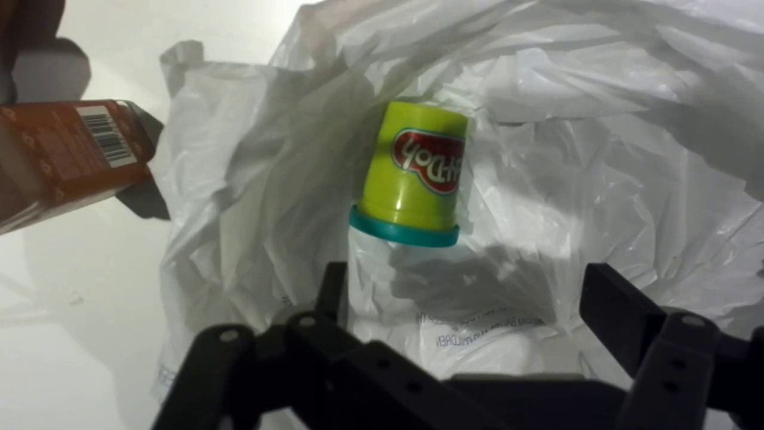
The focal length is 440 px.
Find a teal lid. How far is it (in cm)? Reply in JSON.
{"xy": [412, 236], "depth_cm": 17.8}
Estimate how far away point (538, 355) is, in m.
0.233
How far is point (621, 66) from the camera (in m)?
0.174
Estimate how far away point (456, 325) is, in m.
0.234
